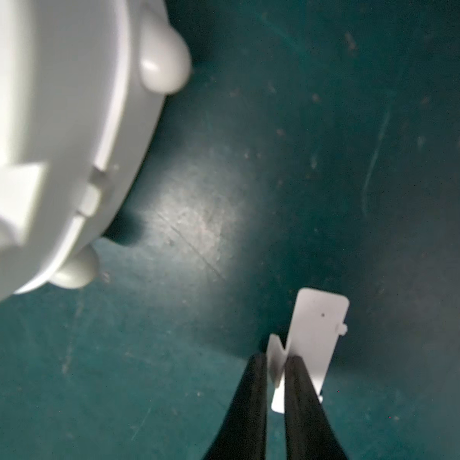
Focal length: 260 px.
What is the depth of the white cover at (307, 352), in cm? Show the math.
Real size ≈ 2.4 cm
Endpoints: (269, 339), (330, 361)
Apparent size = sqrt((330 - 269)^2 + (361 - 339)^2) = 65 px
Distance from the camera = focal length * real size / apparent size = 260 * 2.4 / 65 = 9.6 cm
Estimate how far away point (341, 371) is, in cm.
9.9
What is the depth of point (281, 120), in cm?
7.2
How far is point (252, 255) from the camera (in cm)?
8.7
